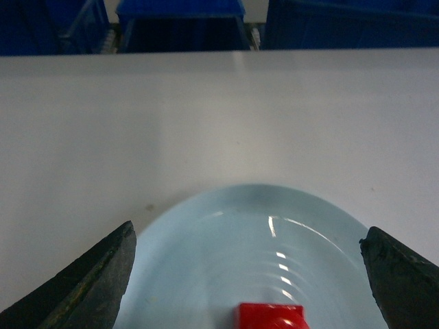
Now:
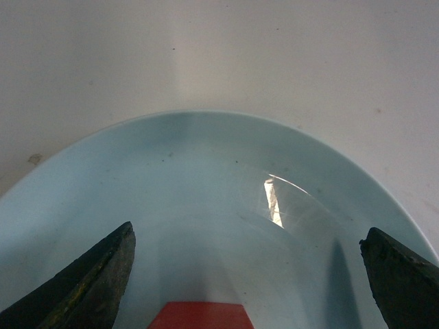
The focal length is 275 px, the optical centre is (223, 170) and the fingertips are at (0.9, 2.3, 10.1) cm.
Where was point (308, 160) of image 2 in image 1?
[328, 218]
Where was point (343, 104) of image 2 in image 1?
[349, 184]
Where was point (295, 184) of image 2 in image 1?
[320, 234]
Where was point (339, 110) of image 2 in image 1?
[347, 188]
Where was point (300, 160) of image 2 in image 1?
[324, 218]
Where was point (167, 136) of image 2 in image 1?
[239, 198]
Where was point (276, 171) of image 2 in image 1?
[308, 225]
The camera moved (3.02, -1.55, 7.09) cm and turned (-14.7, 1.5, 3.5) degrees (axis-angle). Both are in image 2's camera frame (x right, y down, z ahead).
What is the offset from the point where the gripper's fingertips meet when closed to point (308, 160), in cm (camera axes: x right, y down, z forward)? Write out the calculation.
Same point in image 1: (328, 218)
Lens distortion: small
With the camera's turn undone = (328, 218) rotated by (14.7, -1.5, -3.5) degrees = (319, 141)
Shift in y = 141 - 160 = -19 px
Pixels from centre = 141 - 170 = -29 px
Depth = (focal length × move down - pixels from centre × move ahead) / shift = (275 × (-1.55) - (-29) × 7.09) / (-19) = (-426.25 - (-205.61)) / (-19) = -220.64 / (-19) = 11.6 cm
Right of the camera = (x - centre x) × depth / focal length = (308 - 223) × 11.6 / 275 = 3.6 cm
Down from the camera = (y - centre y) × depth / focal length = (160 - 170) × 11.6 / 275 = -0.4 cm
From the fingertips = (right, down, depth) - fingertips = (3.6, -0.4, 11.6) - (0.9, 2.3, 10.1) = (2.7, -2.7, 1.5) cm
Would the fingertips close on that exact spot? no
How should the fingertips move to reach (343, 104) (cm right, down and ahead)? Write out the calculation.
Same point in image 1: (349, 184)
Lens distortion: small
With the camera's turn undone = (349, 184) rotated by (14.7, -1.5, -3.5) degrees = (342, 105)
Shift in x = 342 - 343 = -1 px, too small to triangulate
Estimated depth ≈ 14.5 cm
Right of the camera = (x - centre x) × depth / focal length = (343 - 223) × 14.5 / 275 = 6.3 cm
Down from the camera = (y - centre y) × depth / focal length = (104 - 170) × 14.5 / 275 = -3.5 cm
From the fingertips = (right, down, depth) - fingertips = (6.3, -3.5, 14.5) - (0.9, 2.3, 10.1) = (5.4, -5.8, 4.4) cm
Would the fingertips close on that exact spot? no
